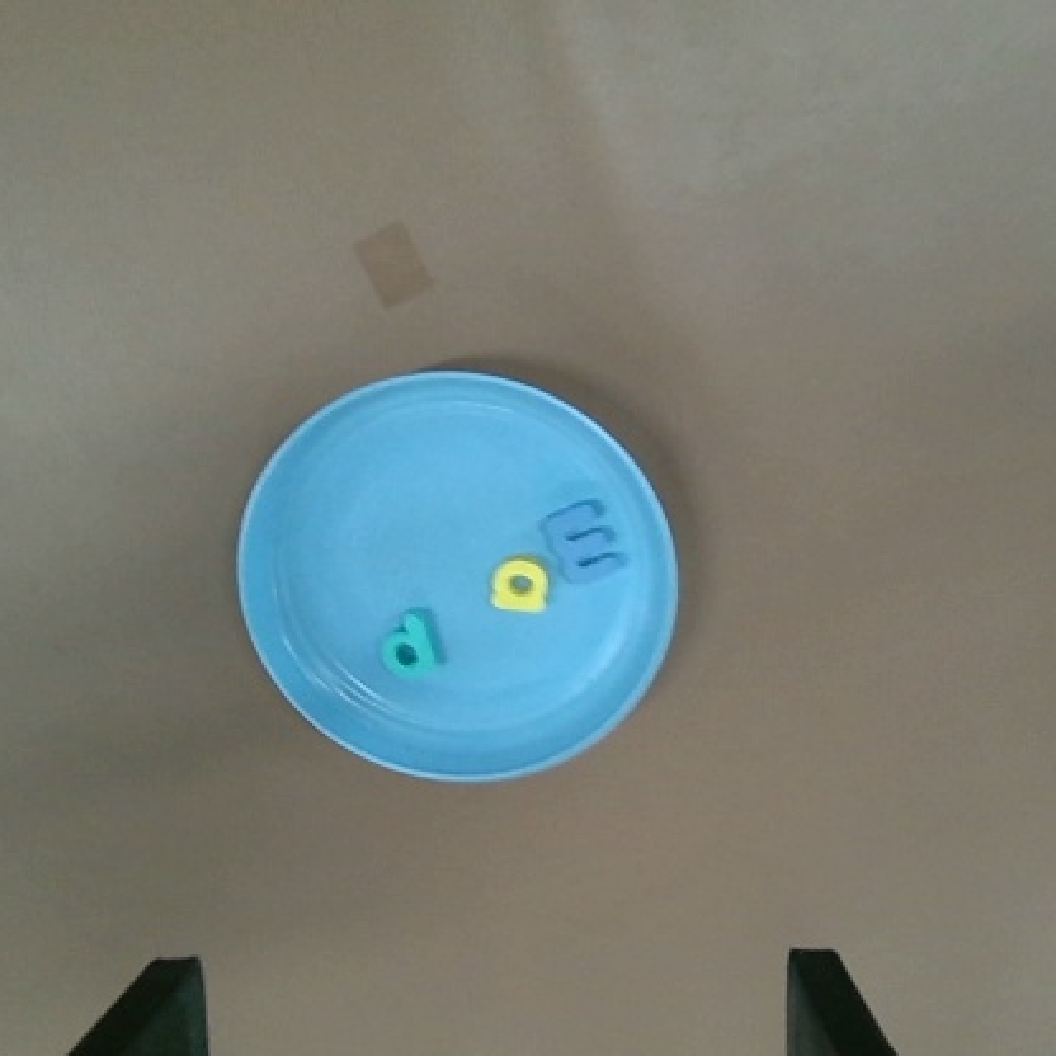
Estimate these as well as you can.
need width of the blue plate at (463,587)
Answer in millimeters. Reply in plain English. The width across the blue plate at (463,587) works out to 197 mm.
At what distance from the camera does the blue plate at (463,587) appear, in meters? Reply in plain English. From the viewpoint of this photo, the blue plate at (463,587) is 0.466 m away.
